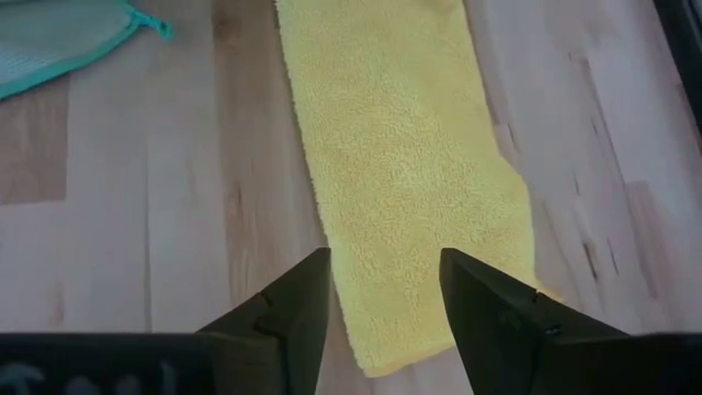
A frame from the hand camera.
is the cloth seen at 59,33 left or right of the yellow towel seen at 420,190 in this picture?
a) right
b) left
b)
up or down in the image to move the gripper toward the cloth seen at 59,33?
a) up
b) down
a)
Which vertical direction in the frame gets the yellow towel seen at 420,190 over to the cloth seen at 59,33?
a) down
b) up
b)
